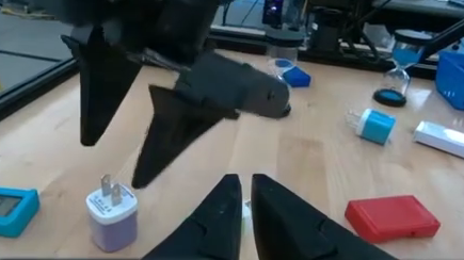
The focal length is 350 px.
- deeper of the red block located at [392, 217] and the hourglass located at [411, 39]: the hourglass
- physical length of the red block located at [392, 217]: 6.6 centimetres
